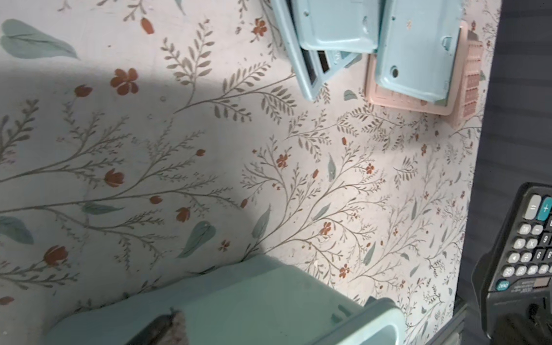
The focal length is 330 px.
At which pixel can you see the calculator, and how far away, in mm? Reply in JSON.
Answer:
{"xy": [534, 238], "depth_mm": 285}

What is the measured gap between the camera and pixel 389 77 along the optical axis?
29.1cm

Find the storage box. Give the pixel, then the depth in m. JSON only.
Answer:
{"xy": [273, 318], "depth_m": 0.217}

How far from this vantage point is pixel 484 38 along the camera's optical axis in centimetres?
49.4

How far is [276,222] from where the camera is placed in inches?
12.93

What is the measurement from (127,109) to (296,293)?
0.162 meters

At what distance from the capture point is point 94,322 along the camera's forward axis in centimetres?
23.1

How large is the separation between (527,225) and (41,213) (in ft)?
1.237

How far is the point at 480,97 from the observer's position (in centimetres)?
53.1

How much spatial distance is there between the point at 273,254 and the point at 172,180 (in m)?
0.127

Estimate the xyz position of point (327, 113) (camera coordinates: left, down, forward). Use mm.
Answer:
(-55, -57, 330)

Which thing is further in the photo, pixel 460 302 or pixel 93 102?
pixel 460 302

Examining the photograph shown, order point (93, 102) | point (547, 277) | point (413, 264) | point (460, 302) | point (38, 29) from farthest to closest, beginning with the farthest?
1. point (460, 302)
2. point (413, 264)
3. point (547, 277)
4. point (93, 102)
5. point (38, 29)

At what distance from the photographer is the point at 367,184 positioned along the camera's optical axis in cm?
39.7

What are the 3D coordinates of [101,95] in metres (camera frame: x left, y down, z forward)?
(0.104, -0.045, 0.220)

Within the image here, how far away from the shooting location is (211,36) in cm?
24.5

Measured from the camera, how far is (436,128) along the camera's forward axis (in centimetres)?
46.4

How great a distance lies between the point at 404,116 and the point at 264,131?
0.217 m

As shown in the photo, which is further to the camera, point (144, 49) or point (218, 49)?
point (218, 49)
